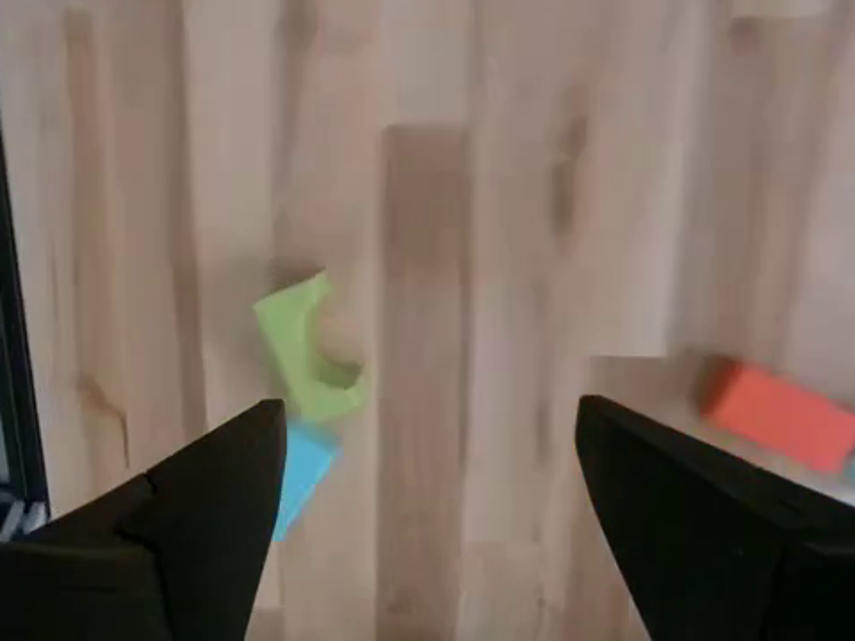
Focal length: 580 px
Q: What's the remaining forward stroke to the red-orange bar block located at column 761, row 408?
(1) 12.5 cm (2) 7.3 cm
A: 1
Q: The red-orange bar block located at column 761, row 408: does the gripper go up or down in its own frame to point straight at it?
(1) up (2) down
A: 2
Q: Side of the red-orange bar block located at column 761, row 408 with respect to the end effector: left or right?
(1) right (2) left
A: 1
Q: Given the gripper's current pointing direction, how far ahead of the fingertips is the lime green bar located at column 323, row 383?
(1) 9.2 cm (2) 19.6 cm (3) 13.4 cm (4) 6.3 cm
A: 3
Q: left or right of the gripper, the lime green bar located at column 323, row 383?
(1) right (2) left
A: 2
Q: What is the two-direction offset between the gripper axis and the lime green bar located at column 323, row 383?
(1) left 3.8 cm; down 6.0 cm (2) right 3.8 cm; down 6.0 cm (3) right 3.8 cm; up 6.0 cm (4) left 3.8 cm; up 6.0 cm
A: 1
